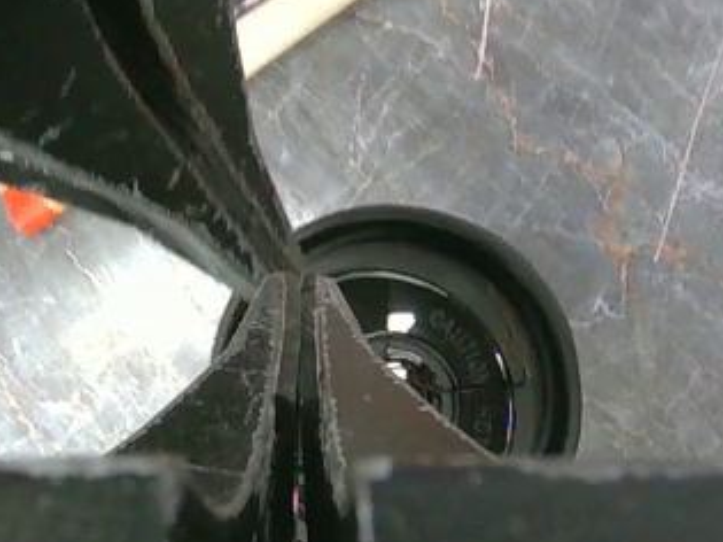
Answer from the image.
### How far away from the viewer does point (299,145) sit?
33.9 centimeters

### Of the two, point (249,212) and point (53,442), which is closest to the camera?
point (249,212)

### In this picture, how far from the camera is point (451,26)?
32.9 centimeters

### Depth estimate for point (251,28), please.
33.1 centimeters

